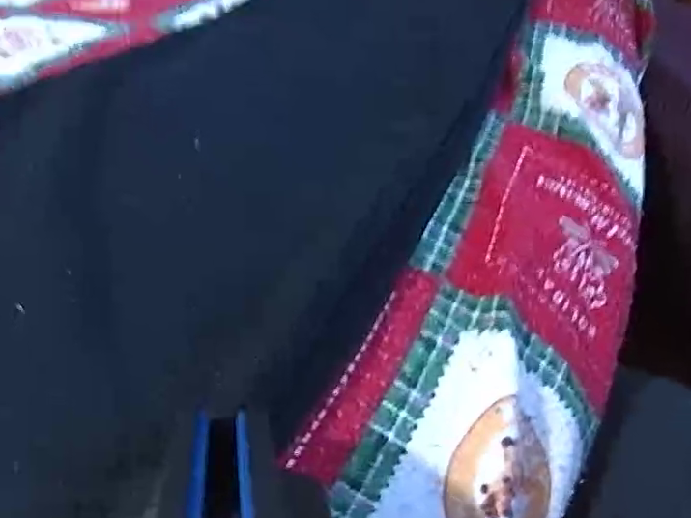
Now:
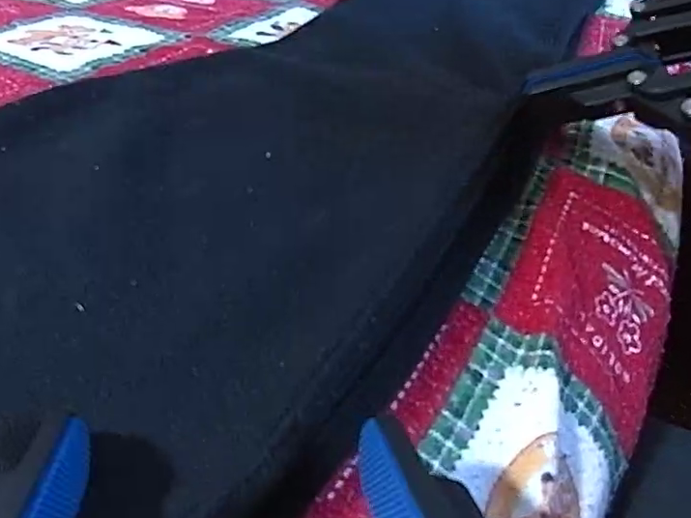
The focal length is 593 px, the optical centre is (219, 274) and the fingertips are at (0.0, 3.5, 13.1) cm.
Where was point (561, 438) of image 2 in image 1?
[521, 400]
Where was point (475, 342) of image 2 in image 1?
[426, 308]
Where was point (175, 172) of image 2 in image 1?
[112, 167]
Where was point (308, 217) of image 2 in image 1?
[246, 200]
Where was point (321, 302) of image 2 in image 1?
[258, 283]
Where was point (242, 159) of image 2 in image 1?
[184, 149]
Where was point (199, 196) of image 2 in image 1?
[137, 189]
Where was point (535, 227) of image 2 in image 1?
[487, 185]
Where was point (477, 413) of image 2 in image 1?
[432, 380]
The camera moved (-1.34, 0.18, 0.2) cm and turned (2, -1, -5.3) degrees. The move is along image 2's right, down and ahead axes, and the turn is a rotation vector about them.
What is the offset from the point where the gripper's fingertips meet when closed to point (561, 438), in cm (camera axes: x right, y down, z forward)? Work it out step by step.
In image 1: (521, 400)
Lens distortion: too large to triangulate
Estimated depth ≈ 14.5 cm
Right of the camera ≈ 9.8 cm
Down from the camera ≈ 4.7 cm
From the fingertips = (right, down, depth) − fingertips = (9.8, 4.7, 14.5) − (0.0, 3.5, 13.1) = (9.8, 1.2, 1.4) cm
Between the fingers? no
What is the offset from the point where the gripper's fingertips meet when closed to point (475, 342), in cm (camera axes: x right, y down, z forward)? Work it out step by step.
In image 1: (426, 308)
Lens distortion: too large to triangulate
Estimated depth ≈ 16.8 cm
Right of the camera ≈ 7.8 cm
Down from the camera ≈ 2.1 cm
From the fingertips = (right, down, depth) − fingertips = (7.8, 2.1, 16.8) − (0.0, 3.5, 13.1) = (7.8, -1.4, 3.7) cm
Between the fingers? no
